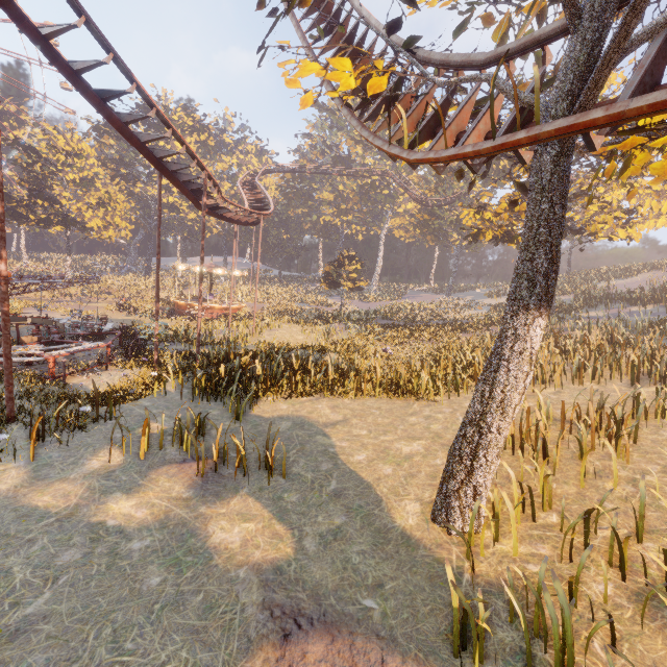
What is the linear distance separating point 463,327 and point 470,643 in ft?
77.3

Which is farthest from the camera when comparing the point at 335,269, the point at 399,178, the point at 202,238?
the point at 399,178

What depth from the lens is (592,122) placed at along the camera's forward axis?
12.7ft

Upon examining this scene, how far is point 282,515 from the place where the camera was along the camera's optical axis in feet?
21.5

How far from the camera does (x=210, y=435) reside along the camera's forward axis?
374 inches

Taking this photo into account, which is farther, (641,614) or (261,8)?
(261,8)

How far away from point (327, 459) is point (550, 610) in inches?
219

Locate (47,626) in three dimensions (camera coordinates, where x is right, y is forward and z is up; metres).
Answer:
(-3.60, 4.20, -3.69)

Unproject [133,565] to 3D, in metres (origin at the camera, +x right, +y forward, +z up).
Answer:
(-3.12, 5.21, -3.62)

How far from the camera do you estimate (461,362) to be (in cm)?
1594

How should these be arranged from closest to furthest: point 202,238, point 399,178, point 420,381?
point 420,381
point 202,238
point 399,178

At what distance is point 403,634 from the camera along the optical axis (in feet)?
14.1

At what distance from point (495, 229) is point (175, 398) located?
22.9 meters

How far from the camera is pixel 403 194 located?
56000 millimetres

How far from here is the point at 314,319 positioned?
34.8 metres

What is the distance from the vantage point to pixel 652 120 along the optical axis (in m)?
7.91

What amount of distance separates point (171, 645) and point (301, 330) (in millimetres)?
26497

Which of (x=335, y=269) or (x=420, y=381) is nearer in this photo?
(x=420, y=381)

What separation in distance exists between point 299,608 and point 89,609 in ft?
9.23

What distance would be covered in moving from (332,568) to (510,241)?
2152 centimetres

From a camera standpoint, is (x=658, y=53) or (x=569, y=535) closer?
(x=658, y=53)

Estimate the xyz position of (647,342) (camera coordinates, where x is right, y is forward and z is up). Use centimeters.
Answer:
(1362, 1445, -38)

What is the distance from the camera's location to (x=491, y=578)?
498 cm
